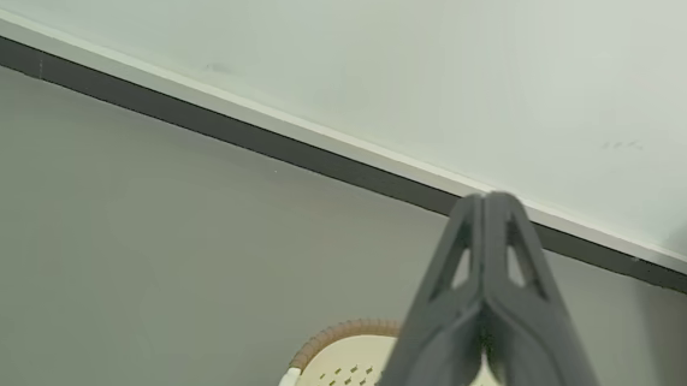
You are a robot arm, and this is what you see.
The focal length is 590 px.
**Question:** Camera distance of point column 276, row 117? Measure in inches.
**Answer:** 28.6 inches

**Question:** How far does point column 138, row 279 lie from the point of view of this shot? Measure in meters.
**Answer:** 0.604 meters

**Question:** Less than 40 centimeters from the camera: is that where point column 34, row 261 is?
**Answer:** nope

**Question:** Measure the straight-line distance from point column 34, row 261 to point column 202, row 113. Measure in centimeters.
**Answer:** 24.7 centimeters

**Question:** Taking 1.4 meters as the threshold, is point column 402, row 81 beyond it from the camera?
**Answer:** nope

